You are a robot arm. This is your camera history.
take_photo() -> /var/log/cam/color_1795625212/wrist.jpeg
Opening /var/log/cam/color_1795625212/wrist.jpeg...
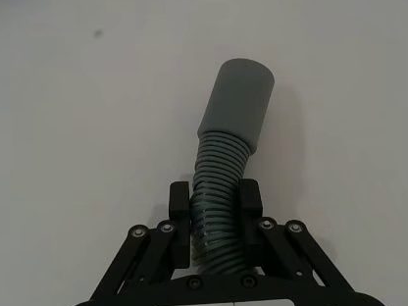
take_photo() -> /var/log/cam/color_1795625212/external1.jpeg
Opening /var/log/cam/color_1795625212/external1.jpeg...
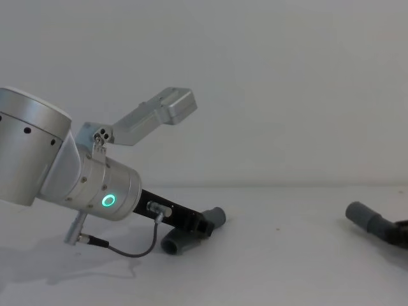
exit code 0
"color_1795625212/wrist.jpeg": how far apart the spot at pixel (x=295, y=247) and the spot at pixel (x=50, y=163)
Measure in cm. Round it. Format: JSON {"value_cm": 12}
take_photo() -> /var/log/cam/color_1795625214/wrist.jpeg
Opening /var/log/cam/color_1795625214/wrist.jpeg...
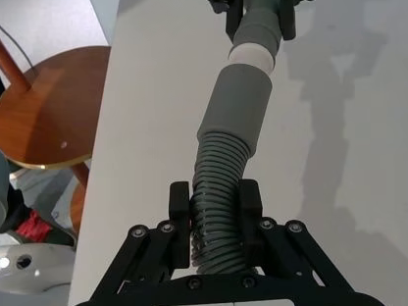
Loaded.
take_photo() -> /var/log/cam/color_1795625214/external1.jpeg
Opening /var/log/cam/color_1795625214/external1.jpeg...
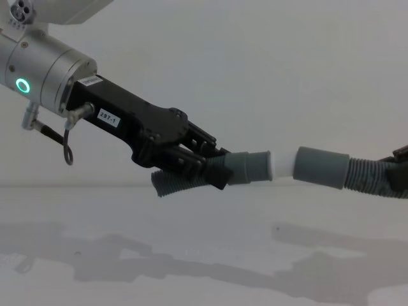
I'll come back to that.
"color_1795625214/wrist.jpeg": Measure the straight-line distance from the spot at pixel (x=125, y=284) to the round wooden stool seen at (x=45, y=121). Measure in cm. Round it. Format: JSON {"value_cm": 93}
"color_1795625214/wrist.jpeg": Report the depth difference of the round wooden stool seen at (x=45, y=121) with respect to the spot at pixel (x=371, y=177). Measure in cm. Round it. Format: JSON {"value_cm": 65}
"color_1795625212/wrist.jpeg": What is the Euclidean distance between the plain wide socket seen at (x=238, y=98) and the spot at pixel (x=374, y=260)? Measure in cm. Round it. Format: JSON {"value_cm": 9}
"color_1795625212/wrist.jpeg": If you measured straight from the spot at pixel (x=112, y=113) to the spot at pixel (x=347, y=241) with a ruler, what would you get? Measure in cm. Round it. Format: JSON {"value_cm": 13}
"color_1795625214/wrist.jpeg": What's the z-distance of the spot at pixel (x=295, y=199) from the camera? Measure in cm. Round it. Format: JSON {"value_cm": 33}
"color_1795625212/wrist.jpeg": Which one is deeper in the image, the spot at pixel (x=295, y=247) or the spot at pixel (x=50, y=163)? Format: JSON {"value": "spot at pixel (x=50, y=163)"}
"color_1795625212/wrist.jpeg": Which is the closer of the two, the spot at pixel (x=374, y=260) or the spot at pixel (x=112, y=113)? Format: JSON {"value": "spot at pixel (x=374, y=260)"}
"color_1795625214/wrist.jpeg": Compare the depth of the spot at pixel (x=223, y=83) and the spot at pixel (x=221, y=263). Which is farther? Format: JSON {"value": "spot at pixel (x=223, y=83)"}
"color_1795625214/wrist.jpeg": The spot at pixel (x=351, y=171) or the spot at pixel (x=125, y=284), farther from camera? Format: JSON {"value": "spot at pixel (x=351, y=171)"}
